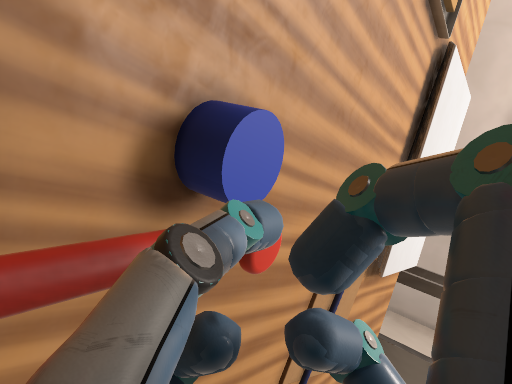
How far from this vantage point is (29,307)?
10.1 centimetres

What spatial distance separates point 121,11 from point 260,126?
12.1 centimetres

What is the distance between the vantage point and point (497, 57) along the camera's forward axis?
9.474ft

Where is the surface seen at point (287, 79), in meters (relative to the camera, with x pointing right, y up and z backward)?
(0.032, 0.116, -0.400)

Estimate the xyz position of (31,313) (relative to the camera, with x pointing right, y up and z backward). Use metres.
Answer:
(-0.141, -0.076, -0.244)

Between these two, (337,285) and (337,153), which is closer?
(337,285)

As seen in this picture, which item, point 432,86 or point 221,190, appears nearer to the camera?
point 221,190

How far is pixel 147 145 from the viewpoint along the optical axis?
28.0 centimetres

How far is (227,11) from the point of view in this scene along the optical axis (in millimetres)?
307

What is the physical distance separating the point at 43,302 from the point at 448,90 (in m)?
0.907

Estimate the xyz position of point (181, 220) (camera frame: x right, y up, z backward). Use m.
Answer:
(-0.063, -0.024, -0.330)

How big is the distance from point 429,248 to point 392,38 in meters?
2.660

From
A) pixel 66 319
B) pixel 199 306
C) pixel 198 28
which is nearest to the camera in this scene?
pixel 66 319

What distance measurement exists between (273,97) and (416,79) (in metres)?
0.483

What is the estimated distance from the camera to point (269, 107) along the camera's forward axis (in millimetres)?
388

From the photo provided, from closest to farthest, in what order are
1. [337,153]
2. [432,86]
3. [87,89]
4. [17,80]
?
1. [17,80]
2. [87,89]
3. [337,153]
4. [432,86]

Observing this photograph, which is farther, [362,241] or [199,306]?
[199,306]

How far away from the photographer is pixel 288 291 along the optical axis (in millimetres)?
545

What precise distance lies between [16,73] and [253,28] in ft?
0.655

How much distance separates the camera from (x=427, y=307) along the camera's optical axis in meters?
2.871

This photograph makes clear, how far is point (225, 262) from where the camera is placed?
0.088 m

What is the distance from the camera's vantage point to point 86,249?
0.115 m

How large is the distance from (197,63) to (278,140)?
8.9 cm
